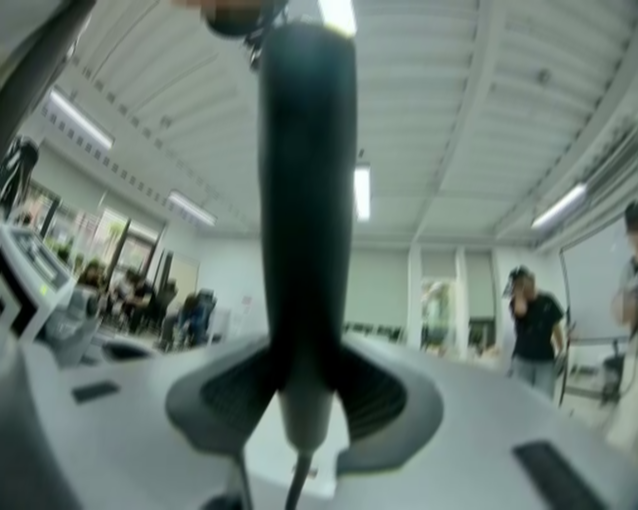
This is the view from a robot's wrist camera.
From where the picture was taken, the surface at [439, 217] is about 9.8 feet away.
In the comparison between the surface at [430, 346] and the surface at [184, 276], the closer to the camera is the surface at [430, 346].
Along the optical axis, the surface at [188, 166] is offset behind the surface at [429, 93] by 3.8 feet.
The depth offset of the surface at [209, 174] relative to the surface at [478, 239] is -2.7 feet.
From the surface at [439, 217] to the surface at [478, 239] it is 4.2 feet.
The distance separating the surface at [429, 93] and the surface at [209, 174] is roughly 9.7 feet.
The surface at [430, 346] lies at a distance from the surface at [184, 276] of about 17.6 feet.
